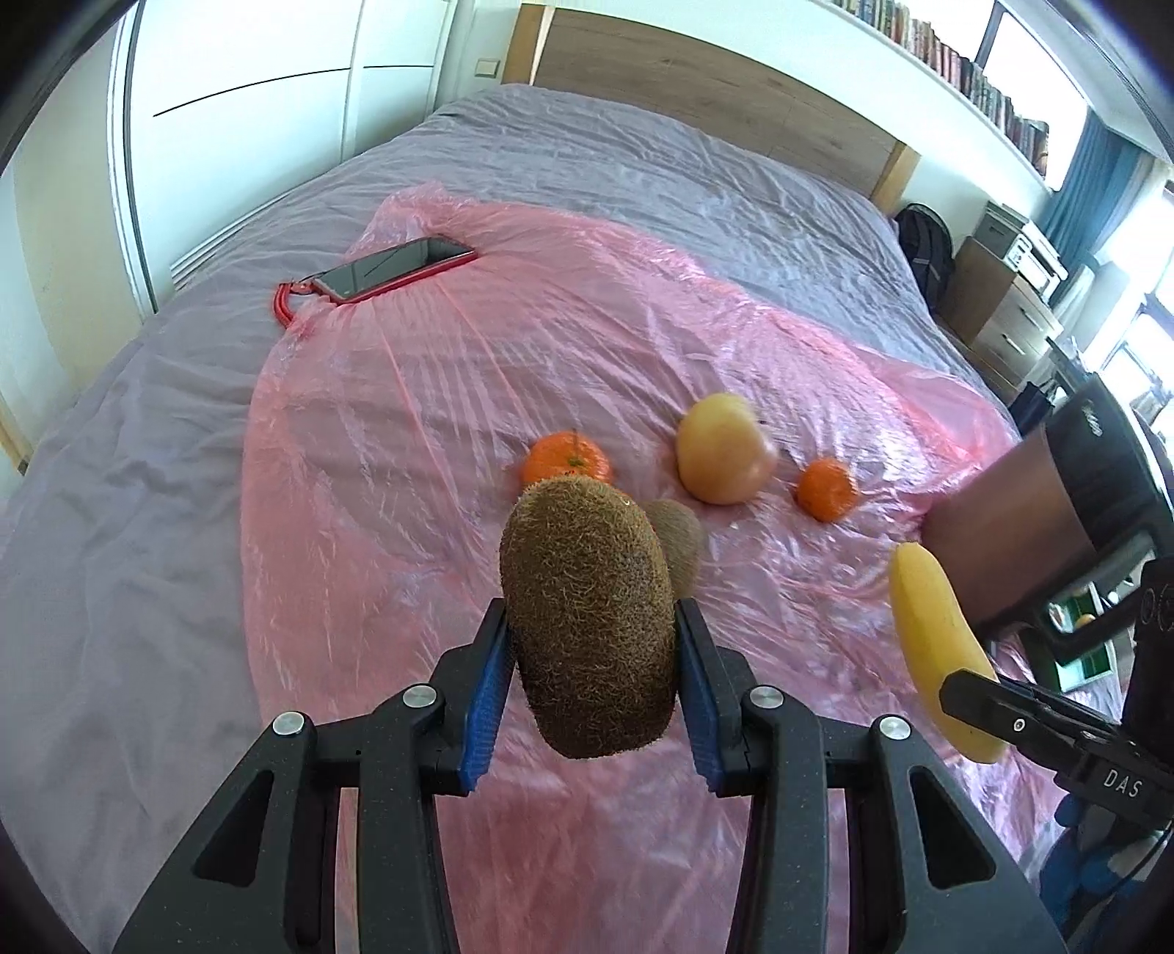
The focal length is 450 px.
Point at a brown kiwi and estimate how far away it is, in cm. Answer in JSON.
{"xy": [587, 610], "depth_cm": 8.8}
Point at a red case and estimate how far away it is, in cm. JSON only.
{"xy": [396, 268], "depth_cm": 34.2}
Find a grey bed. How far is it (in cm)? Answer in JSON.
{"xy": [660, 169], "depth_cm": 82.2}
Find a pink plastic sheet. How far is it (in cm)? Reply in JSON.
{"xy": [440, 441], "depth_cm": 22.9}
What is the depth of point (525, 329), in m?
0.293
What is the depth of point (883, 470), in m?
0.313
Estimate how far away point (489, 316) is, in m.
0.298
